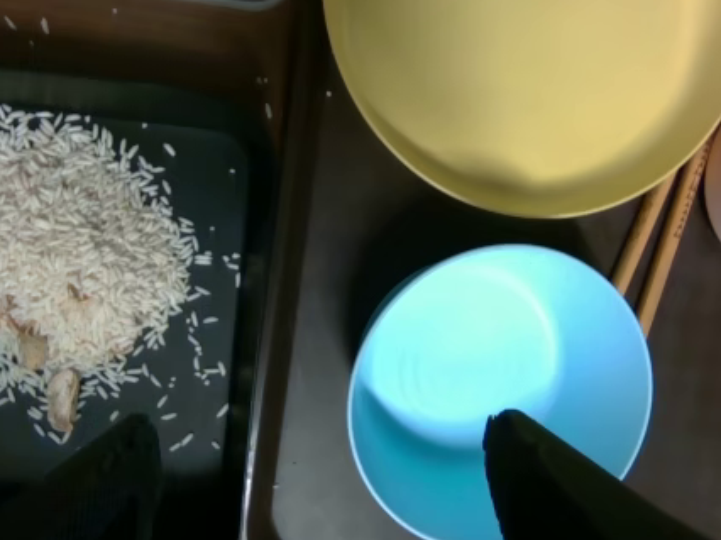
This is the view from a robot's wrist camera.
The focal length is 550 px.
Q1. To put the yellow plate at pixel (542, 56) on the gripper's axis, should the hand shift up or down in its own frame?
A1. up

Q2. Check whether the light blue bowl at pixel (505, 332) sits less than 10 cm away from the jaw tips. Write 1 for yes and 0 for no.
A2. 0

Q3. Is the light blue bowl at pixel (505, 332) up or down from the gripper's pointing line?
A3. down

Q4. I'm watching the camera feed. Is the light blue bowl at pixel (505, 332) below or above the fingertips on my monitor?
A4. above

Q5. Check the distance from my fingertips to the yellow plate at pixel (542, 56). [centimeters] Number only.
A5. 20.9

